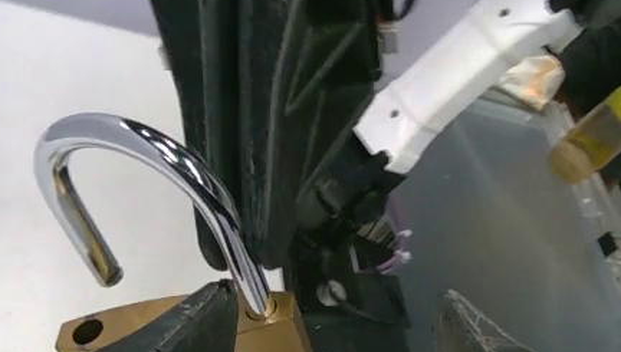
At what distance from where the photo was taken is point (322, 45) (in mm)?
181

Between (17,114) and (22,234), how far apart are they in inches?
5.35

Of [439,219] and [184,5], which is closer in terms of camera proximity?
[184,5]

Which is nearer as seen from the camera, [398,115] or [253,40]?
[253,40]

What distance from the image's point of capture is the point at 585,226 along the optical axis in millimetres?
892

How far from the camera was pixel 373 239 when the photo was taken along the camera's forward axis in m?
0.67

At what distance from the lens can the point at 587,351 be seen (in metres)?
0.73

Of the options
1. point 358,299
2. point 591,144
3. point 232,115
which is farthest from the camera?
point 591,144

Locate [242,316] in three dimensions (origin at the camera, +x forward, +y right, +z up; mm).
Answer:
(165, -18, -38)

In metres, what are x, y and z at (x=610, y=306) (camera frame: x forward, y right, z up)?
(0.802, 0.406, -0.176)

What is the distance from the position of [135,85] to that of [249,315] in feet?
1.89

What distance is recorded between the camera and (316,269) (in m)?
0.62

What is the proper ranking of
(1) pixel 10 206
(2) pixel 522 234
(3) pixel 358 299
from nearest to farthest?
(1) pixel 10 206
(3) pixel 358 299
(2) pixel 522 234

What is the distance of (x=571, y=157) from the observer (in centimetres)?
94.0

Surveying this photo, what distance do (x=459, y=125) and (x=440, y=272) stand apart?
0.28 m

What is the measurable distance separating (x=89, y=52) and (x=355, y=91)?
573 millimetres

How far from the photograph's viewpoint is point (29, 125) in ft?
2.00

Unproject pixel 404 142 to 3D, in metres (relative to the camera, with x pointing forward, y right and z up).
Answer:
(0.537, 0.082, 0.028)

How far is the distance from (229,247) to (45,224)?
453mm

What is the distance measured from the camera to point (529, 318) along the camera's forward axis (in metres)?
0.72

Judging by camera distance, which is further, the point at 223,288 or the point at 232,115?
the point at 232,115

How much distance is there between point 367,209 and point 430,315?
0.17 m

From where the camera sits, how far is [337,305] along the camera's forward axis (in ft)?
2.00
